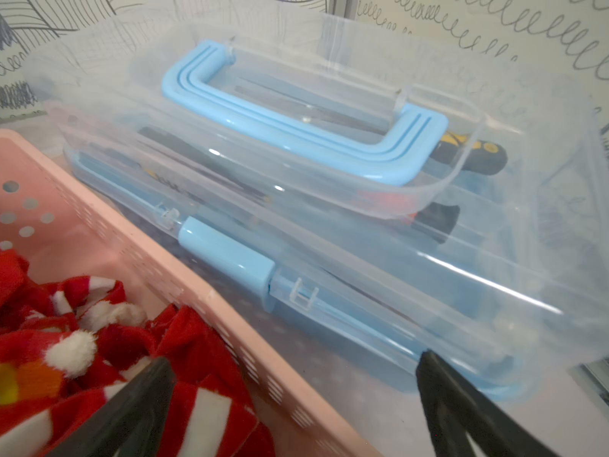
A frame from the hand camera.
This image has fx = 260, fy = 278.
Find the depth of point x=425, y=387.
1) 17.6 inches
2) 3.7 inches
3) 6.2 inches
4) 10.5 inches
2
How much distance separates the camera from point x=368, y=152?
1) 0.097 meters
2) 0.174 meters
1
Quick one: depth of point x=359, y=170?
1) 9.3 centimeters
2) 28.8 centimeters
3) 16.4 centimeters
1
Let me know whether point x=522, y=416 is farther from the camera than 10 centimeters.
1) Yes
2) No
1
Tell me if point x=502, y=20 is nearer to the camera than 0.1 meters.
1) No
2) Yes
1
